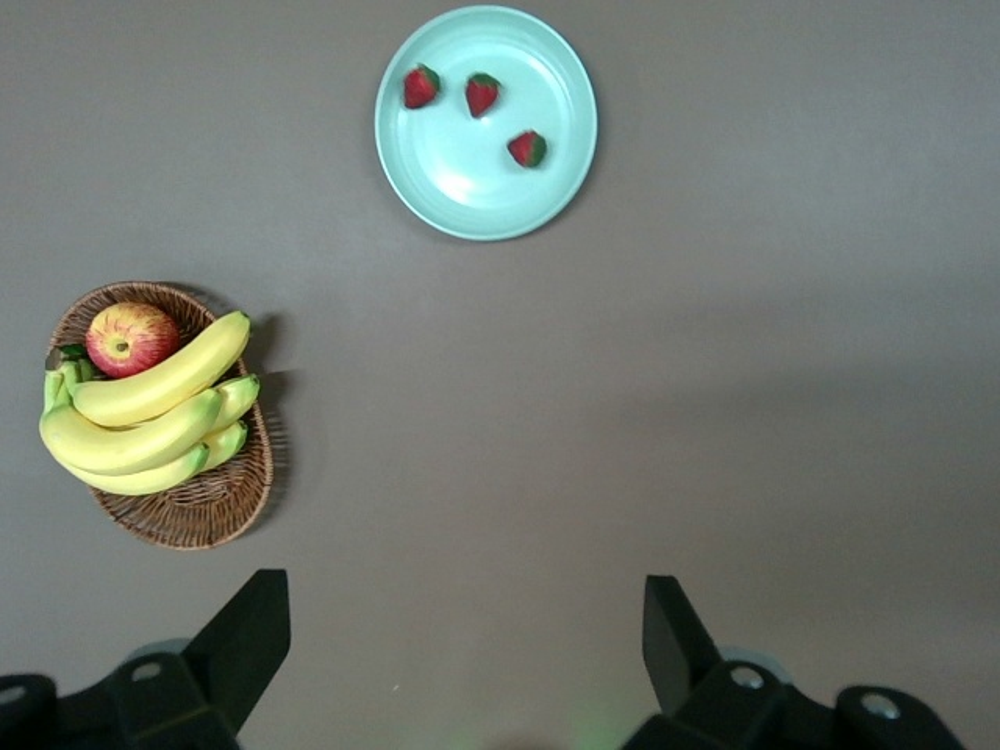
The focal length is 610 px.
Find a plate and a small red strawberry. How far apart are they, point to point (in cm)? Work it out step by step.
Plate: at (446, 160), depth ~ 56.4 cm
Small red strawberry: at (480, 86), depth ~ 52.7 cm
Difference in the image plane ~ 6.1 cm
Depth difference = 56.4 - 52.7 = 3.7 cm
Straight-line distance = sqrt(difference in the image plane**2 + depth difference**2) = sqrt(6.1**2 + 3.7**2) = 7.1 cm
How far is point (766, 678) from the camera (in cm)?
10.3
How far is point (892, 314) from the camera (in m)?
0.577
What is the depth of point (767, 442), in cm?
60.5
